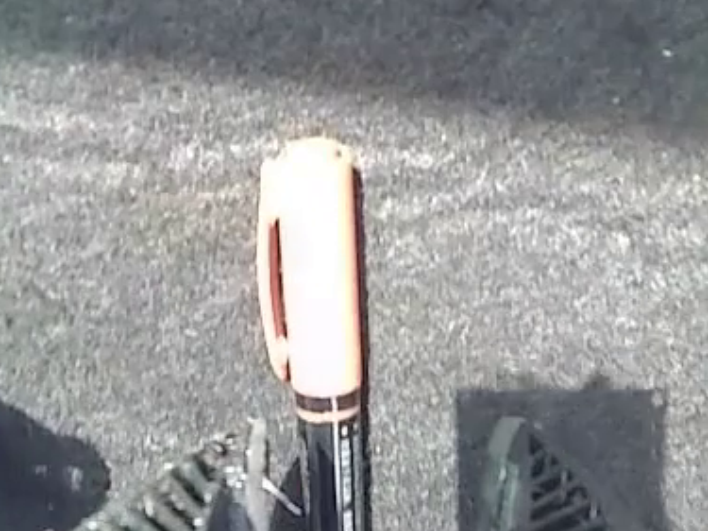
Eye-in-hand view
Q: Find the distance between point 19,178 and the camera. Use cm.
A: around 14.8 centimetres
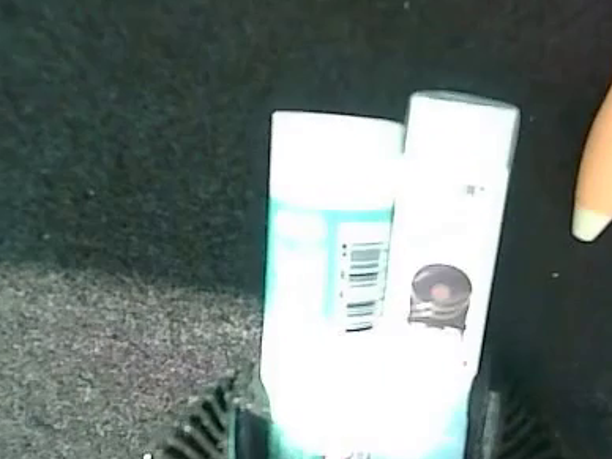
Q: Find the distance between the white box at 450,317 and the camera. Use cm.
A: around 11.3 centimetres
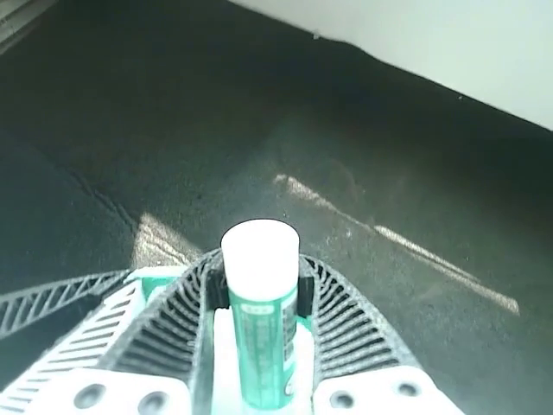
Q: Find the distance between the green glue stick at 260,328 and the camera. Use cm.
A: around 12.1 centimetres
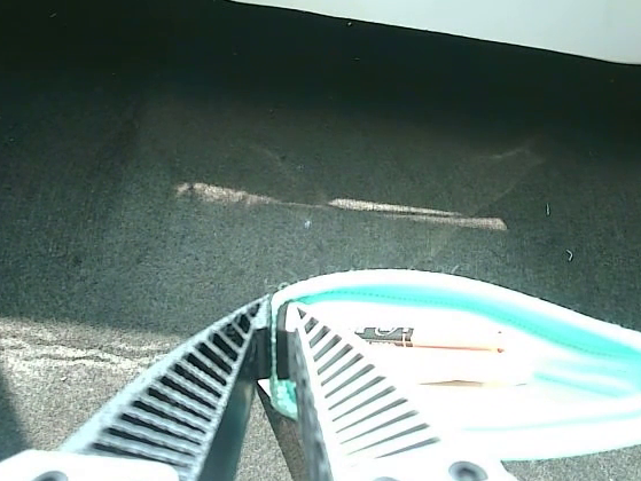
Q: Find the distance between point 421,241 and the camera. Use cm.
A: around 32.3 centimetres
